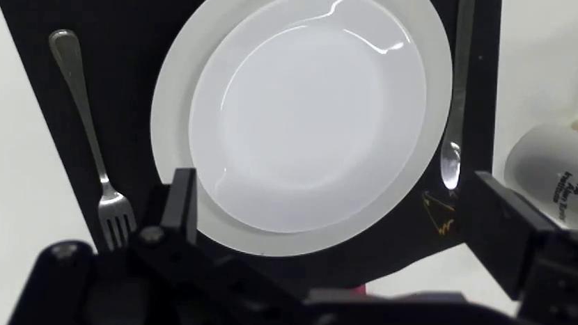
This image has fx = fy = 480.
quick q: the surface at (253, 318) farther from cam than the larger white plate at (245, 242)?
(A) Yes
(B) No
(B) No
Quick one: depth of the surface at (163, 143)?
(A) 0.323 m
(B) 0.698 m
(A) 0.323 m
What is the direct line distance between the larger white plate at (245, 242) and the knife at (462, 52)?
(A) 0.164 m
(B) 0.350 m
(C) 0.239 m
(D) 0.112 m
(C) 0.239 m
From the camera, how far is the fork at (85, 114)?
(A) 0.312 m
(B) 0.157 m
(A) 0.312 m
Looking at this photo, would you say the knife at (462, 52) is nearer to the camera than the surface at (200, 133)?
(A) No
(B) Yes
(A) No
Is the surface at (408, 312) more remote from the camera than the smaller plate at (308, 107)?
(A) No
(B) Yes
(A) No
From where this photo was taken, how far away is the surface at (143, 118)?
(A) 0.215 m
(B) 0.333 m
(B) 0.333 m
